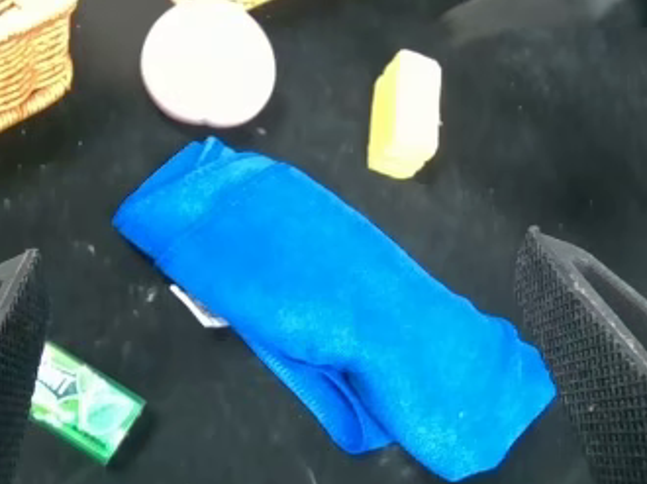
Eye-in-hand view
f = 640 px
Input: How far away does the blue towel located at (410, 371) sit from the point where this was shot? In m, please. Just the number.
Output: 0.261
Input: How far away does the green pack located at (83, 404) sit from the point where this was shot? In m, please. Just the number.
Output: 0.257
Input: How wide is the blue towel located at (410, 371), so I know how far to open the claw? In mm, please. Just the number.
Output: 82
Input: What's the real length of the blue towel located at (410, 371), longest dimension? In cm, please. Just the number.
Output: 19.8
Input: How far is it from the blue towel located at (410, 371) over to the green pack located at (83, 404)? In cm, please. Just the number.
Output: 13.5
